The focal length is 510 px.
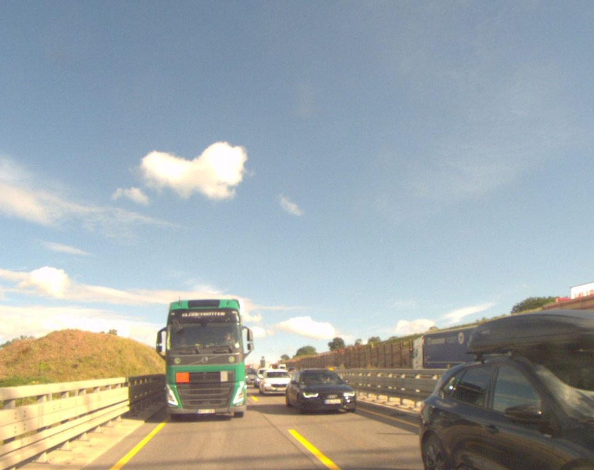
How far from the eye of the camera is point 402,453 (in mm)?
9107

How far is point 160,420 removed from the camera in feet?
50.5

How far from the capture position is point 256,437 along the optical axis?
37.3 feet

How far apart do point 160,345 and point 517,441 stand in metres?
12.2

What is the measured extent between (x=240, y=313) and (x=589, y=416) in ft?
45.2

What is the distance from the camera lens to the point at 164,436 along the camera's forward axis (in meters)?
11.7

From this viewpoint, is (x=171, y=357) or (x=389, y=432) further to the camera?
(x=171, y=357)

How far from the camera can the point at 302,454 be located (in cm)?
912

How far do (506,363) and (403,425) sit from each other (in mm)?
8902

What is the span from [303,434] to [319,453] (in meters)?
2.60

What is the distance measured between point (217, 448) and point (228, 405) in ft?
16.2

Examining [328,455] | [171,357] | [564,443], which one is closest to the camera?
[564,443]

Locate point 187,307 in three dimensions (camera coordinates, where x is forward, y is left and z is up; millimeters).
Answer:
(15320, 3386, -2128)

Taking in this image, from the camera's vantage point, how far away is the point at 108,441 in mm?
10542

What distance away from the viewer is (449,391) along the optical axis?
6.14 metres

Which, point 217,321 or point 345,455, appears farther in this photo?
point 217,321

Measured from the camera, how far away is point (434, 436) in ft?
19.1

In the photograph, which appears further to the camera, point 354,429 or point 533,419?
point 354,429

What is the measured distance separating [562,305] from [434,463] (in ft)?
111

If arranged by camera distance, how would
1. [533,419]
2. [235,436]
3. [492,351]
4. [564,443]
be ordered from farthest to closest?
[235,436] → [492,351] → [533,419] → [564,443]

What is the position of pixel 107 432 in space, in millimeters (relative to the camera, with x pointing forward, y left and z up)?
(11975, 4943, -4958)

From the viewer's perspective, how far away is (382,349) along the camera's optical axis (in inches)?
2772

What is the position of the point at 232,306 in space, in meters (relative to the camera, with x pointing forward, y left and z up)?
(15.45, 1.99, -2.10)
